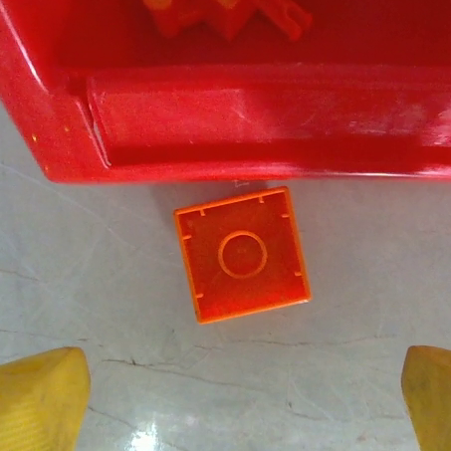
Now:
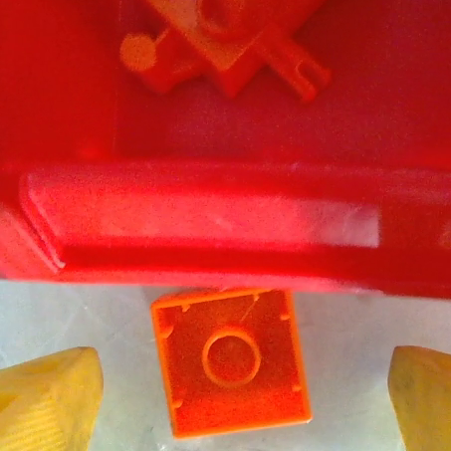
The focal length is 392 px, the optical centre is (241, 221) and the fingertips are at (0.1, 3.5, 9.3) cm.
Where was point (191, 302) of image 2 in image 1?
[208, 207]
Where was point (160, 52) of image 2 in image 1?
out of view
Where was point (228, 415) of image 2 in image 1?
[241, 303]
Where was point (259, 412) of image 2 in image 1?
[266, 298]
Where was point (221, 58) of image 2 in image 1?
out of view
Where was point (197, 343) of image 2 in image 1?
[214, 244]
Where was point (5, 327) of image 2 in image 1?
[37, 251]
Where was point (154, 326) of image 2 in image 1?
[177, 230]
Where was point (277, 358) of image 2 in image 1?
[280, 252]
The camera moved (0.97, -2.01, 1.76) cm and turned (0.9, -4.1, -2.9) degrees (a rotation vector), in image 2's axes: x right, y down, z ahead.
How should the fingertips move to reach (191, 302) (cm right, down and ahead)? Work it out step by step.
In image 1: (208, 207)
Lens distortion: small
With the camera's turn undone = (208, 207) rotated by (-0.9, 4.1, 2.9) degrees = (237, 212)
Parallax in y = 212 - 302 = -90 px
Pixels from centre = 212 - 221 = -9 px
Depth = (focal length * move down - pixels from centre * move ahead) / parallax = (392 * (-2.01) - (-9) * 1.76) / (-90) = (-787.92 - (-15.84)) / (-90) = -772.08 / (-90) = 8.6 cm
Right of the camera = (x - centre x) * depth / focal length = (191 - 241) * 8.6 / 392 = -1.1 cm
Down from the camera = (y - centre y) * depth / focal length = (302 - 221) * 8.6 / 392 = 1.8 cm
Offset = (right, down, depth) - fingertips = (-1.1, 1.8, 8.6) - (0.1, 3.5, 9.3) = (-1.2, -1.7, -0.7) cm
Is that point where the fingertips would close? no
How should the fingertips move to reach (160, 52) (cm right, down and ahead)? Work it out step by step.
In image 1: out of view, so can't triangulate
Depth: about 8.2 cm
Right of the camera = (x - centre x) * depth / focal length = (160 - 241) * 8.2 / 392 = -1.7 cm
Down from the camera = (y - centre y) * depth / focal length = (52 - 221) * 8.2 / 392 = -3.5 cm
Offset = (right, down, depth) - fingertips = (-1.7, -3.5, 8.2) - (0.1, 3.5, 9.3) = (-1.8, -7.0, -1.1) cm
Is that point where the fingertips would close? no
